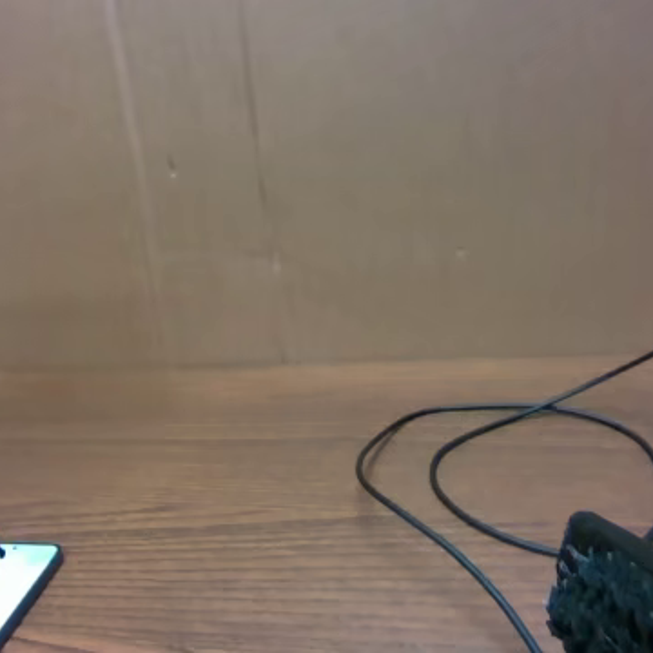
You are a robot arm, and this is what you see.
* **the phone horizontal offset from tool tip:** Left: 17.1 cm.
* **the phone along-axis offset from the jaw tips:** 21.3 cm.
